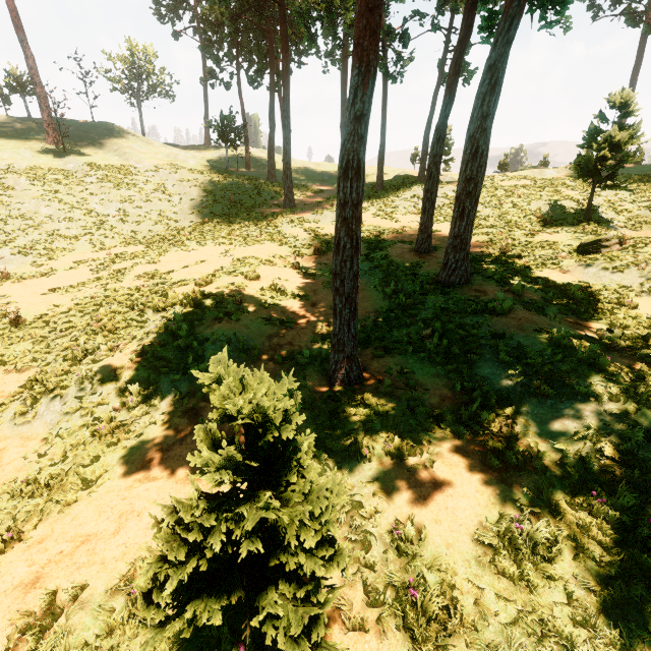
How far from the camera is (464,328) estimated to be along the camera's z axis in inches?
353

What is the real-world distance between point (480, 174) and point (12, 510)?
45.7 feet

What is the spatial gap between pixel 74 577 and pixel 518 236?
838 inches

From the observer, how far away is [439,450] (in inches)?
222

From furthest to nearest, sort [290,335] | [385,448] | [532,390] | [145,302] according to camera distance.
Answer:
[145,302] > [290,335] > [532,390] > [385,448]

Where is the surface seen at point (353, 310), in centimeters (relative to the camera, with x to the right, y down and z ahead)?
(62, -33, 718)

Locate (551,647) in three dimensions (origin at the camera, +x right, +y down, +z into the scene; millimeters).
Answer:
(2489, 3541, 3580)

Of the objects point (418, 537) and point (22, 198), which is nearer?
point (418, 537)

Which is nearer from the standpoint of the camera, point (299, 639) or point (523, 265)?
point (299, 639)

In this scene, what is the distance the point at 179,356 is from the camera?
8930 millimetres

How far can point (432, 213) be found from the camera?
14.9 metres

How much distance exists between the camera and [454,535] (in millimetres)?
4504

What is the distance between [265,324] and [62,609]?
7.39 m

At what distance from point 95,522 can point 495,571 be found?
19.3ft

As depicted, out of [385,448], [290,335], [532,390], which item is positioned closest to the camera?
[385,448]

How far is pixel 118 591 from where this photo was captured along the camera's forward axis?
13.9 feet

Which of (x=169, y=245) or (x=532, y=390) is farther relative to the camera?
(x=169, y=245)

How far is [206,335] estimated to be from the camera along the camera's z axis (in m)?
9.33

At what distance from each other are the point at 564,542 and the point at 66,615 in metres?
6.36

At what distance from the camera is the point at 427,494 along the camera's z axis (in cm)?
498

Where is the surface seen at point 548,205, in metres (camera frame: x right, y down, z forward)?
(14.67, -7.85, 21.39)

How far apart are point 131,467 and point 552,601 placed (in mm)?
6732

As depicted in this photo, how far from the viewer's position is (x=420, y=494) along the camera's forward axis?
498 centimetres
